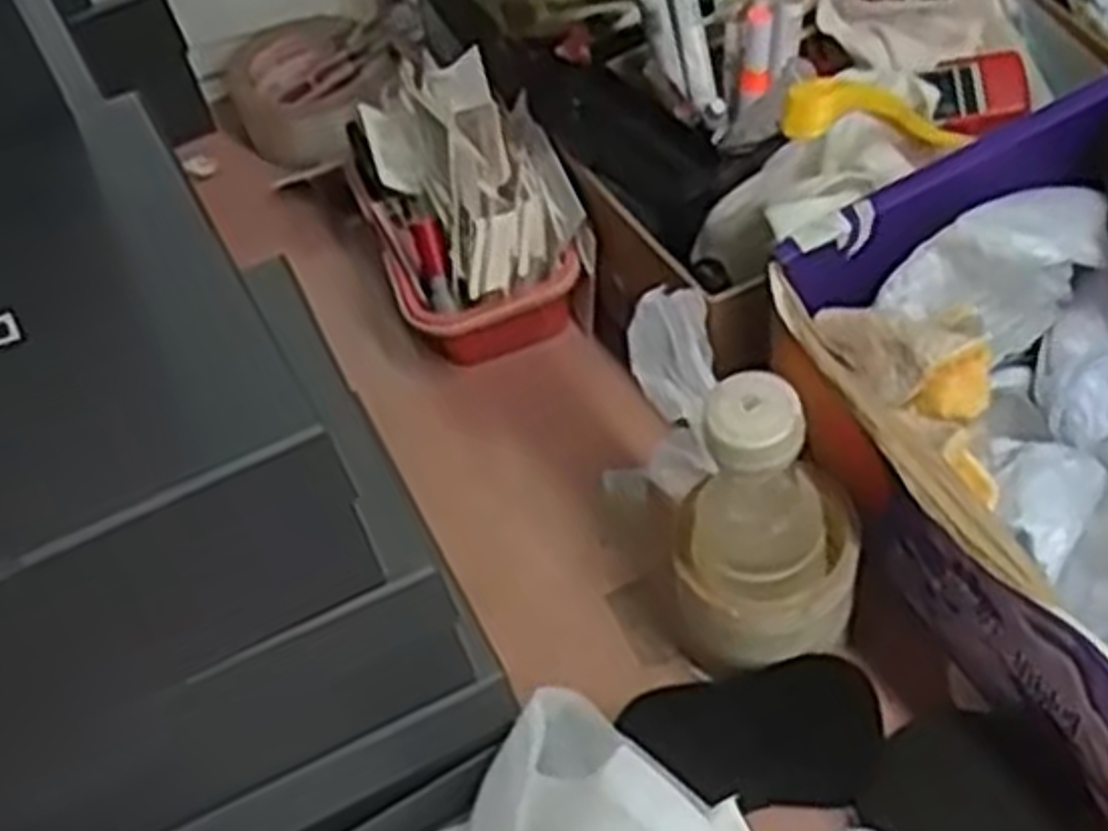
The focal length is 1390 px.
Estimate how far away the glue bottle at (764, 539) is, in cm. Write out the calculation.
Endpoints: (762, 370), (760, 668)
True size ~ 13.5 cm
Apparent size = sqrt((762 - 760)**2 + (668 - 370)**2) = 298 px
Distance = focal length * true size / apparent size = 1390 * 13.5 / 298 = 63.0 cm
